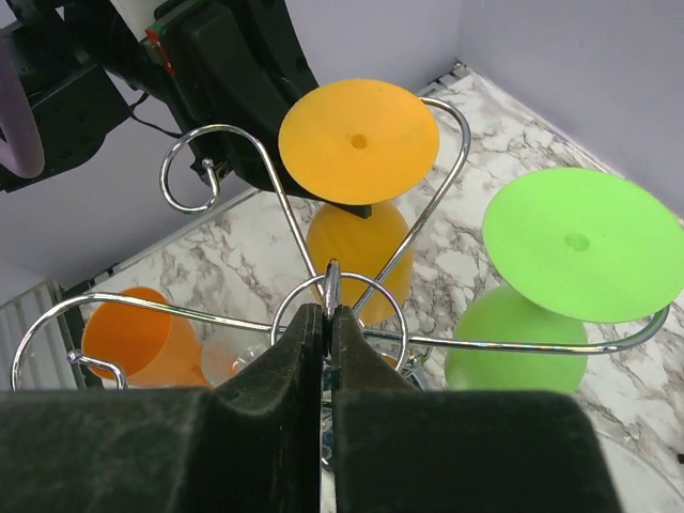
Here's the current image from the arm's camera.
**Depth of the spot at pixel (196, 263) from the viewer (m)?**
That's 0.582 m.

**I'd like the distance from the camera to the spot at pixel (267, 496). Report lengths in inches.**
Around 2.2 in.

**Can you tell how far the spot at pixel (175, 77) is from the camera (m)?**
Roughly 0.186 m from the viewpoint.

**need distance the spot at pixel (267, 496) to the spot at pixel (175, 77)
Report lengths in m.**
Around 0.184 m.

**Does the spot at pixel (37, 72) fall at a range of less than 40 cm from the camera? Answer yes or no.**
Yes.

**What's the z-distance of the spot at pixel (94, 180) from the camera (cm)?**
Roughly 52.2 cm.

